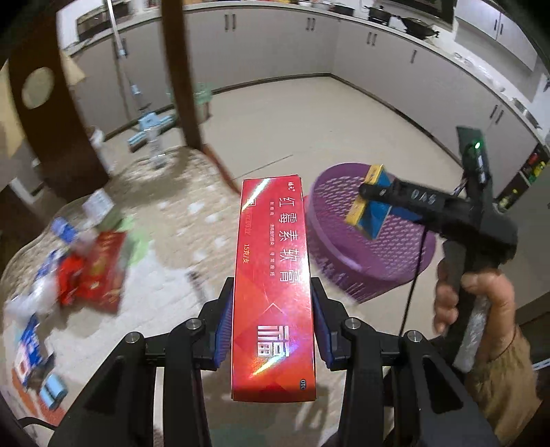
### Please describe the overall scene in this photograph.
The black jaws of a gripper hold a long red box with white Chinese characters above a table with a patterned covering, on which various packaged items lie. To the right, a person's hand holds another black gripper device, which grasps a small blue and yellow item over a purple basket on the floor. Grey cabinets and a countertop line the room in the background.

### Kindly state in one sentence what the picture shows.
The picture shows a black gripper holding a red box over a cluttered table, while a hand-held gripper on the right holds a small package above a purple container in a kitchen-like room.

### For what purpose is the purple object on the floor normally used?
Holding or carrying items.

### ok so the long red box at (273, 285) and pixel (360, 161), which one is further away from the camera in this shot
Pixel (360, 161)

